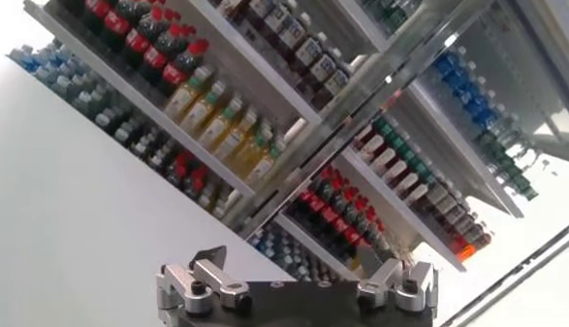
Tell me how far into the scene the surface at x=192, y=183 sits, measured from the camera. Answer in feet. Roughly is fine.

Close to 4 feet.

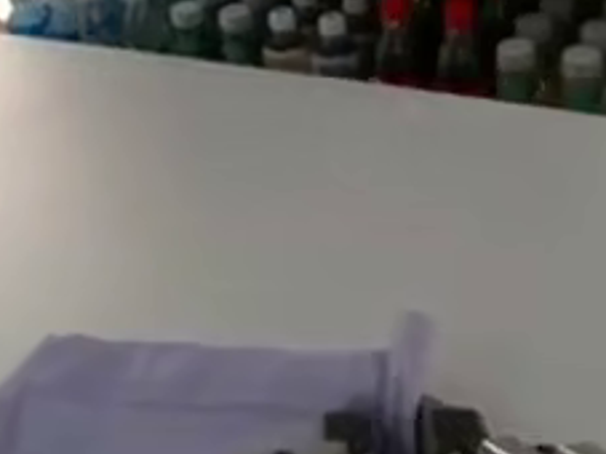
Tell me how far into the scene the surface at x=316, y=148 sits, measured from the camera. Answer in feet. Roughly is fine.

Close to 1 foot.

